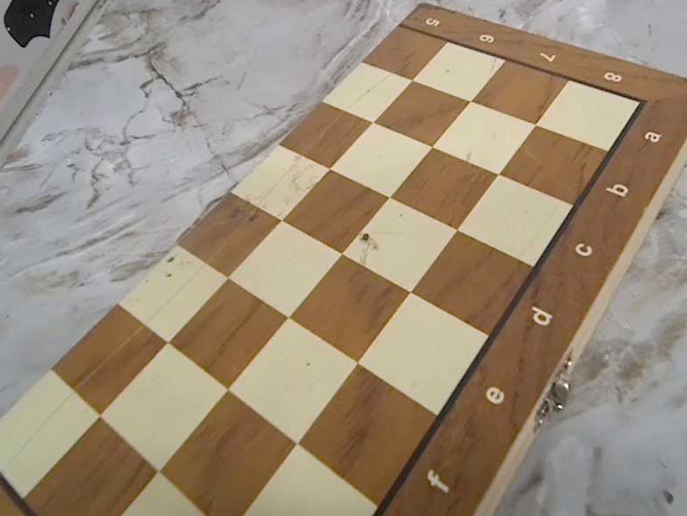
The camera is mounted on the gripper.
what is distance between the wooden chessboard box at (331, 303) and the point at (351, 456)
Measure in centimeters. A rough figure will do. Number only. 4
